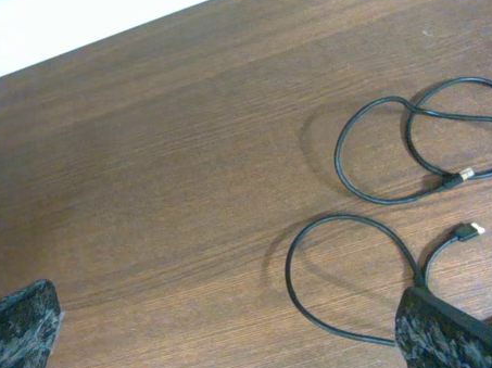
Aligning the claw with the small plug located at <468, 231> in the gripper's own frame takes 9.8in right and 5.6in down.
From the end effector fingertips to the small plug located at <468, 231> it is 14.7in.
